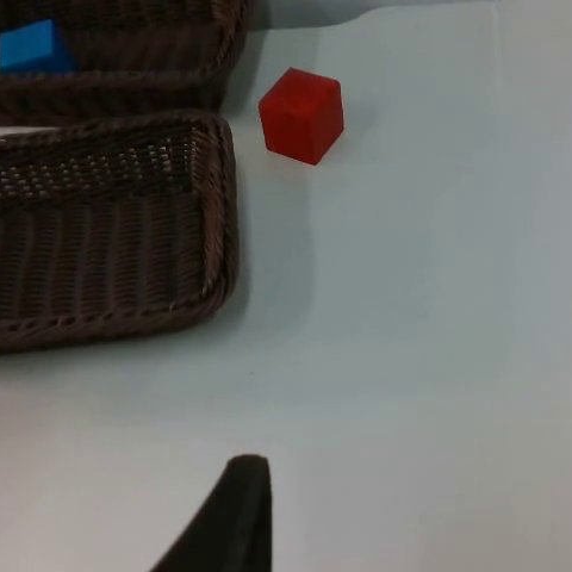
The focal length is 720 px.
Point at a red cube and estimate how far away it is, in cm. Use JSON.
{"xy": [300, 110], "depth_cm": 55.5}
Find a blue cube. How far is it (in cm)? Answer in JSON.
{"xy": [33, 48], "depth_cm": 61.8}
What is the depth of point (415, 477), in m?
0.416
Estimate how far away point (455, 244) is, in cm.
51.8
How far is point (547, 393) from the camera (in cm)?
43.8
